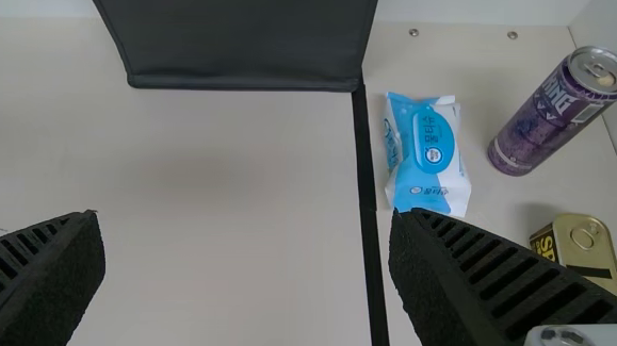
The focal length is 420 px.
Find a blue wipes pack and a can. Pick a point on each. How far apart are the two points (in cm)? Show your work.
Blue wipes pack: pixel (428, 178), depth ≈ 43.6 cm
Can: pixel (580, 88), depth ≈ 36.3 cm
Offset across the image ≈ 13.2 cm
Depth offset = 43.6 − 36.3 = 7.3 cm
Straight-line distance = √(offset across the image² + depth offset²) = √(13.2² + 7.3²) = 15.1 cm
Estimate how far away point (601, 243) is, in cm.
41.2
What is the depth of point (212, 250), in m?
0.449
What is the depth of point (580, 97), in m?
0.367
